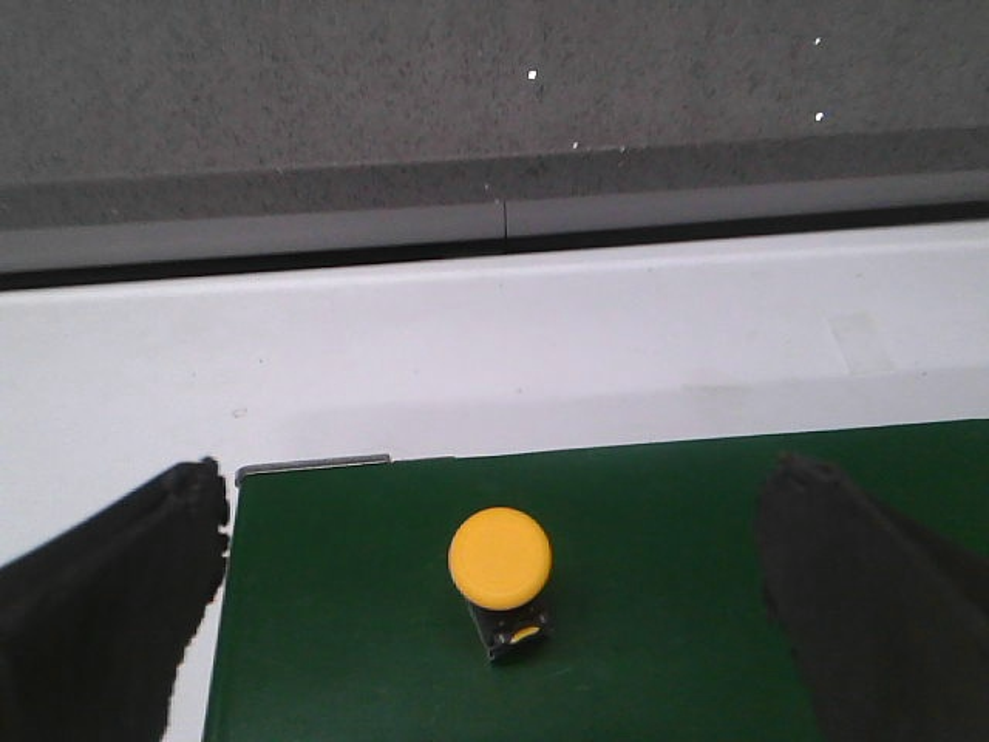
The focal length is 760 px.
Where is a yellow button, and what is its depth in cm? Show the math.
Location: (499, 547)
Edges: (448, 558), (550, 558)
Size in pixels = 550 − 448 = 102 px
True size ≈ 4.2 cm
Distance from the camera = focal length × true size ÷ size in pixels = 760 × 4.2 ÷ 102 = 31.3 cm
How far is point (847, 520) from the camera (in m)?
0.09
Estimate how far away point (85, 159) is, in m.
0.51
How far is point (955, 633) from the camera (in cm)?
7.1
